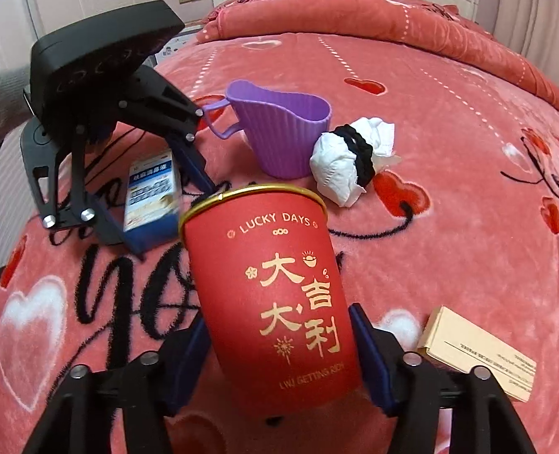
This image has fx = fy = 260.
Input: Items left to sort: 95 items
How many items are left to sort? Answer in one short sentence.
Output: There are 95 items left to sort.
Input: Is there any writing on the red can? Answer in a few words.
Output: Yes, there is.
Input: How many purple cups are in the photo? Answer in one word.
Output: One
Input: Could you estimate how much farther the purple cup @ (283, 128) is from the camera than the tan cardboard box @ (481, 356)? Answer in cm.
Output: ~6.6 cm
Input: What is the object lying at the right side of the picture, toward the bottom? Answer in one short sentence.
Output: It is a small beige box.
